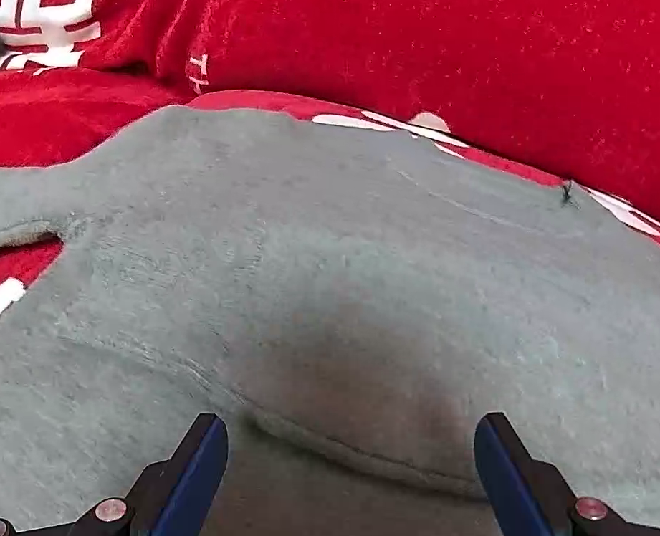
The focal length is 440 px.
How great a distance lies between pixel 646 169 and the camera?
0.991 ft

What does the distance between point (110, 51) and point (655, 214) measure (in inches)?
23.20

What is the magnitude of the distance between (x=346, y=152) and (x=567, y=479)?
0.241 metres

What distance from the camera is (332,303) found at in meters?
0.196

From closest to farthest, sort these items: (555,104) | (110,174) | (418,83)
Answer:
1. (110,174)
2. (555,104)
3. (418,83)

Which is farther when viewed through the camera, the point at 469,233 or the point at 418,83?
the point at 418,83

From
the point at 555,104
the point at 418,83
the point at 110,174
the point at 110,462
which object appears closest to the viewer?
the point at 110,462

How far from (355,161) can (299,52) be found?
15.2cm

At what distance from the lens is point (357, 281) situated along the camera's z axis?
8.17 inches

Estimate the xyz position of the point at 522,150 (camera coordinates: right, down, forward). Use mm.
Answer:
(165, -105, 350)

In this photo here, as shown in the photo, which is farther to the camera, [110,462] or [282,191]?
[282,191]

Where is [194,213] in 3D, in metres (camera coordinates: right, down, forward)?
(-0.072, -0.030, 0.228)

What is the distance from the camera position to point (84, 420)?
0.142 metres

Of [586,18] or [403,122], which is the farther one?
[403,122]

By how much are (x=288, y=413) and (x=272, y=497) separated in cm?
3.3

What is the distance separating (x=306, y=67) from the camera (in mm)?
376

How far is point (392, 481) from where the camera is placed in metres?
0.140

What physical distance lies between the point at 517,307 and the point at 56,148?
386 millimetres

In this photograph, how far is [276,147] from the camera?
0.290m

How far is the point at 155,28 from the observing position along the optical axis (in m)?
0.398

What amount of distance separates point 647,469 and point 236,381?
0.602 feet

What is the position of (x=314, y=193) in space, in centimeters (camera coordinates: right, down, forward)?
(-0.9, -4.4, 25.6)

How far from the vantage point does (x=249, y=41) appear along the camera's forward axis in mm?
378
